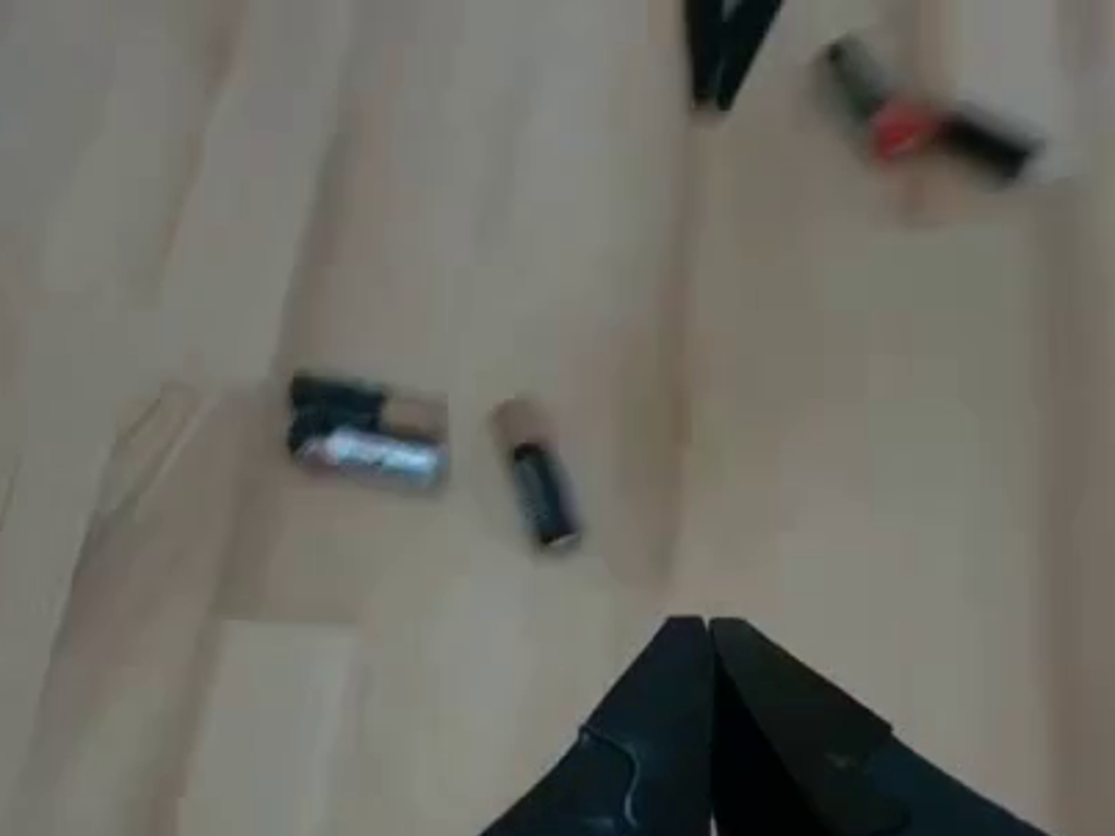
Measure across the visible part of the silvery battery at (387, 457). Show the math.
Real span ≈ 4.4 cm
Edge pixels: (306, 441), (445, 469)
Apparent span = √((445 − 306)² + (469 − 441)²) = 142 px
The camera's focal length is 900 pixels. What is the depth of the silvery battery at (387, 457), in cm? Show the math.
Depth = focal length × real span ÷ apparent span = 900 × 4.4 ÷ 142 = 27.9 cm
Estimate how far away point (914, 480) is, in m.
0.28
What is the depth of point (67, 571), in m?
0.28
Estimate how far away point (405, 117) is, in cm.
33.7
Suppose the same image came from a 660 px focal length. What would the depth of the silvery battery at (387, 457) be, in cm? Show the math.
Depth = focal length × real span ÷ apparent span = 660 × 4.4 ÷ 142 = 20.5 cm
